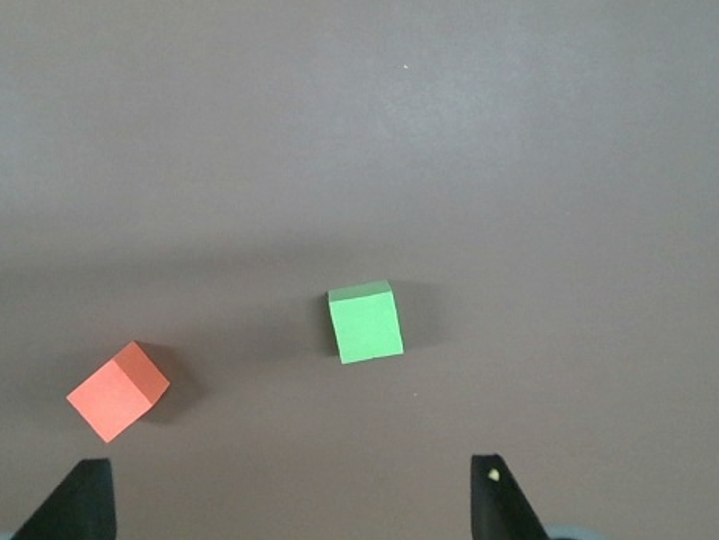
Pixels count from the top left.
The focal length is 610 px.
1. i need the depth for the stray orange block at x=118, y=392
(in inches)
Close to 22.5 inches.
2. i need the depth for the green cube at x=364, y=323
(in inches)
Close to 22.0 inches.
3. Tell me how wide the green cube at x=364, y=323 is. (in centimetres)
It measures about 6.0 centimetres.
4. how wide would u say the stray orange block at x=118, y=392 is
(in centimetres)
Somewhere near 8.0 centimetres.
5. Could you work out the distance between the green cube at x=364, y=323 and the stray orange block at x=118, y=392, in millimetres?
I'd say 240 millimetres.
